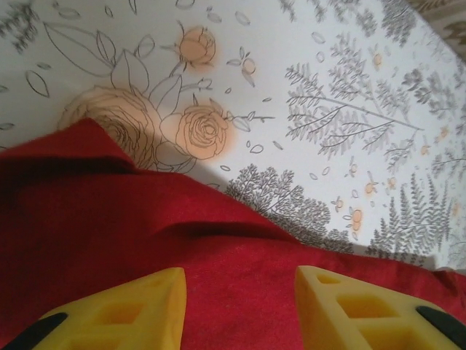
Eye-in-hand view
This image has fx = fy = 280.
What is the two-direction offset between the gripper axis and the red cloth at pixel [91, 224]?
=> Slide 5.5 centimeters left and 1.0 centimeters up.
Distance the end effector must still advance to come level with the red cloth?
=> Looks like 1.7 centimeters.
